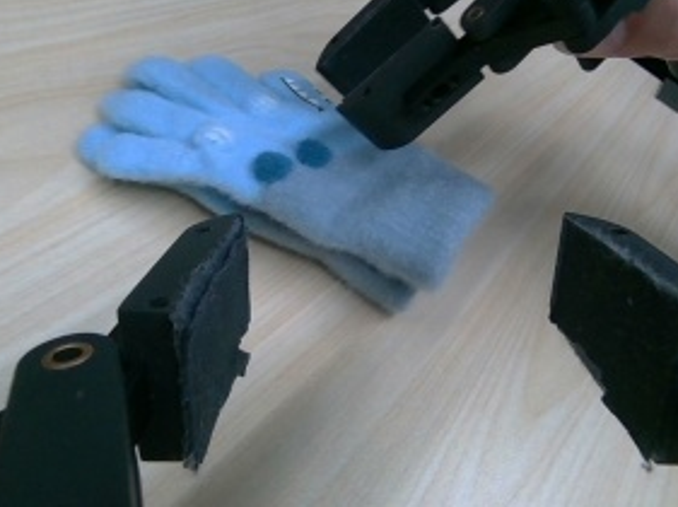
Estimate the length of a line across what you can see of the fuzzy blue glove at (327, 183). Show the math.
Actual span ~ 13.0 cm
Endpoints: (126, 89), (460, 246)
Apparent span = sqrt((460 - 126)**2 + (246 - 89)**2) = 369 px
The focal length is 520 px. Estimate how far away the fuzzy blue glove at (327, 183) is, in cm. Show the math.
Depth = focal length * actual span / apparent span = 520 * 13.0 / 369 = 18.3 cm
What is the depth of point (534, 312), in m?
0.200
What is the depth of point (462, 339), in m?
0.180
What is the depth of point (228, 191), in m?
0.165
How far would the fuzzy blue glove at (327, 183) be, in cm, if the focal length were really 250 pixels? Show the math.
Depth = focal length * actual span / apparent span = 250 * 13.0 / 369 = 8.8 cm
